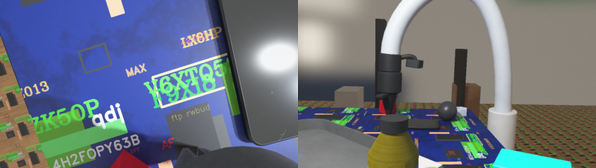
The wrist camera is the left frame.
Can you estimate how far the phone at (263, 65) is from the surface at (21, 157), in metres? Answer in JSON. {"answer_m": 1.303}
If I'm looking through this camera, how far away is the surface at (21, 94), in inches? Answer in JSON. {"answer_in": 42.0}
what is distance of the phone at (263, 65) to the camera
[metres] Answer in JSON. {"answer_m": 0.137}
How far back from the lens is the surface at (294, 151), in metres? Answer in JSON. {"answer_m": 0.151}
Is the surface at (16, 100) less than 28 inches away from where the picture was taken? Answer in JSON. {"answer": false}
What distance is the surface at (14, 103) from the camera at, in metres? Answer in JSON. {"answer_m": 1.069}
